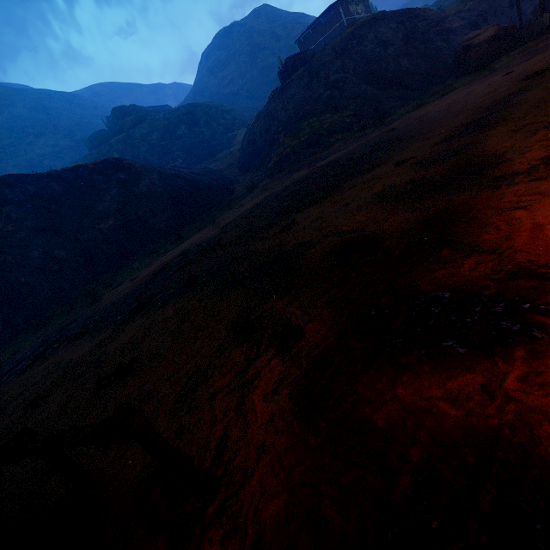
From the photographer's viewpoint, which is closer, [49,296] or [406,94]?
[49,296]

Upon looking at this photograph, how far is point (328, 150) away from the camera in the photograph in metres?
20.3

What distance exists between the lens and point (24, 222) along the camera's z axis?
22.8 metres

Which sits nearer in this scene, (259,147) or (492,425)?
(492,425)

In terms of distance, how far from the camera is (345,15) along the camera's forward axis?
37.9 meters

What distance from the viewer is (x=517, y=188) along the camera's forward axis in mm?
3621

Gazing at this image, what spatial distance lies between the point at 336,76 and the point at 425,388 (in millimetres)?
31060

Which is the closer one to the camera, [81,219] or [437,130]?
[437,130]

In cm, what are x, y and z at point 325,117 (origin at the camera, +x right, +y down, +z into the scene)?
(440, -1379, 2405)

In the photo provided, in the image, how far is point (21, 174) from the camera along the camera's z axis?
26625 millimetres

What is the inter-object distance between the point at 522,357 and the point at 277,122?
106 ft

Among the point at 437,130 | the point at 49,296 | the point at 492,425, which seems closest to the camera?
the point at 492,425

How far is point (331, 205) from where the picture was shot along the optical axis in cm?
752

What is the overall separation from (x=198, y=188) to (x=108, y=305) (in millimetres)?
19320

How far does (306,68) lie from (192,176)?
54.5 feet

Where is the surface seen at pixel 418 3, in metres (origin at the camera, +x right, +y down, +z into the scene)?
(40.17, -75.67, 76.75)

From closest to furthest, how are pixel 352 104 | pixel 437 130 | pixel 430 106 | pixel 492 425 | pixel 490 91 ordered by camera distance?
pixel 492 425
pixel 437 130
pixel 490 91
pixel 430 106
pixel 352 104

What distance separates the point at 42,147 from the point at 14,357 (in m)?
81.8

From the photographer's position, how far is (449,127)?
330 inches

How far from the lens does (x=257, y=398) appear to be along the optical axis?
2750mm

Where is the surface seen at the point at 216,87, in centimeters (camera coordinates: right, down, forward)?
(-1596, -5091, 7456)

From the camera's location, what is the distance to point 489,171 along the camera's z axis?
4.41 metres

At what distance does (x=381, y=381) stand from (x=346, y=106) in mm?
27022
